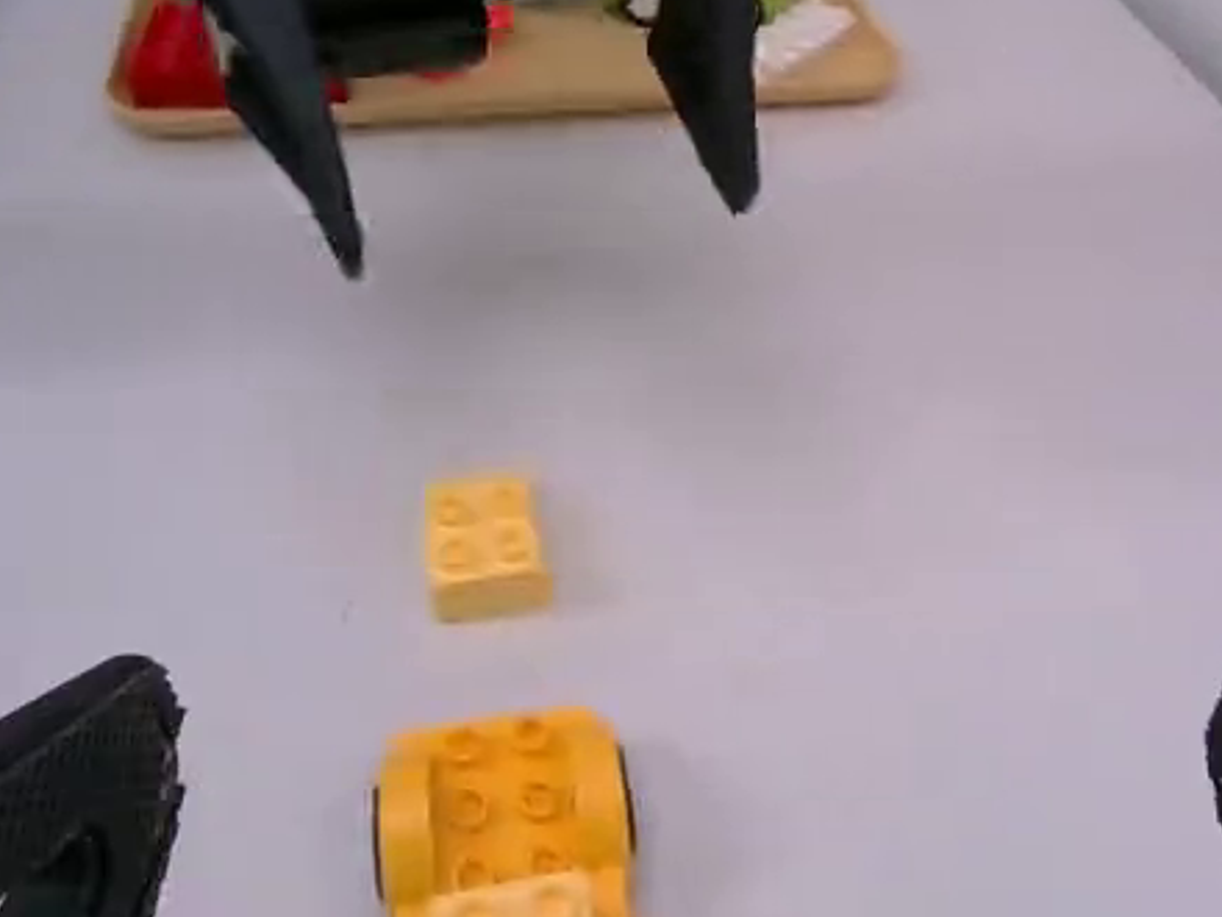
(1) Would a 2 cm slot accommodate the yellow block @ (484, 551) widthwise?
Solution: No.
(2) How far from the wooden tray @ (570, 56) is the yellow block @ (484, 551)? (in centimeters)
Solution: Around 31.4 cm.
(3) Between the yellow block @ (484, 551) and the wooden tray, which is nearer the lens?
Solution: The yellow block.
